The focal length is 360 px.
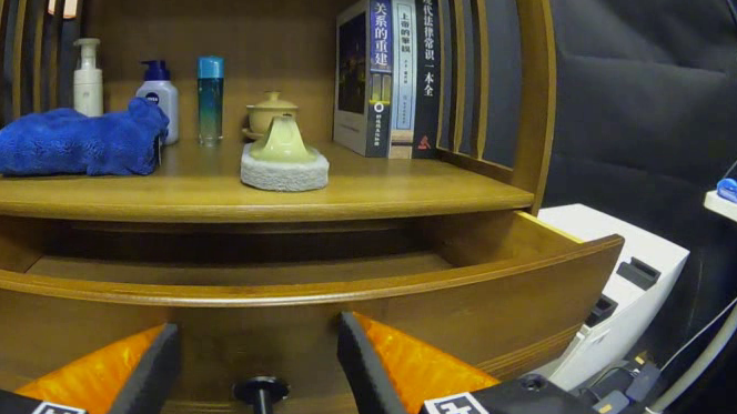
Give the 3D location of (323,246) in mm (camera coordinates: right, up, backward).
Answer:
(-56, -59, -461)

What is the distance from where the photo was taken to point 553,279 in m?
0.202

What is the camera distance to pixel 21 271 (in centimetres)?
25.1

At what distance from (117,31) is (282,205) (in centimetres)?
48.8

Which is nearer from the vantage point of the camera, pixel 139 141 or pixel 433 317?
pixel 433 317

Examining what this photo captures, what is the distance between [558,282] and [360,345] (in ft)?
0.494

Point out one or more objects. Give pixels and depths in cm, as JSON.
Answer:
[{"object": "countertop", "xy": [202, 194], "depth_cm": 25.7}, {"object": "pulled-out wooden drawer", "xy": [69, 311], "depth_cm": 10.9}, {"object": "blue towel", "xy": [80, 142], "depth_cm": 23.7}]

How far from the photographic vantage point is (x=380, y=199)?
0.290 metres

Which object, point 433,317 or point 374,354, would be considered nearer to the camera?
point 374,354

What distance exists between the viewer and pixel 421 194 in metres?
0.318

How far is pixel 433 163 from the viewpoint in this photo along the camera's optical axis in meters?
0.464

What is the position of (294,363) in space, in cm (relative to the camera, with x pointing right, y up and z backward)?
(-2.9, -8.3, -15.2)

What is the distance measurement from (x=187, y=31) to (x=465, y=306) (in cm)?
58.0

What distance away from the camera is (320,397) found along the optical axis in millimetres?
164

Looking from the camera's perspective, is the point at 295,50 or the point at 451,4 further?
the point at 295,50

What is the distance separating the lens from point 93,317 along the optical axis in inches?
4.47

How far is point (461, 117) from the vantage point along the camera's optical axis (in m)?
0.456

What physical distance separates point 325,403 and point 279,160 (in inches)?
8.12
